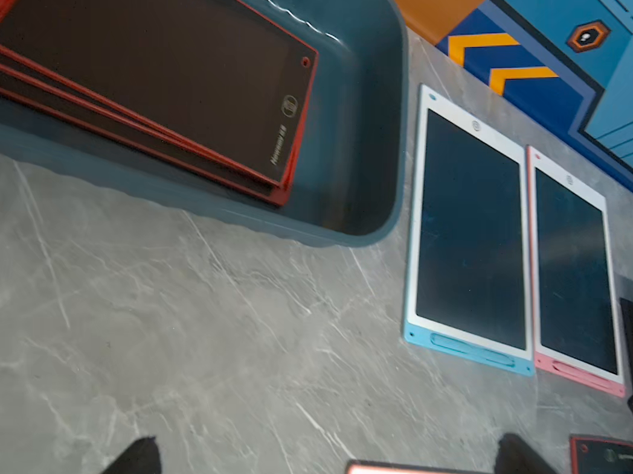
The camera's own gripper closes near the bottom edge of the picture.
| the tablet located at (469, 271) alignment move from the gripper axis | right 15.2 centimeters, down 15.0 centimeters |
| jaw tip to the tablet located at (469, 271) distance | 37.8 centimeters |
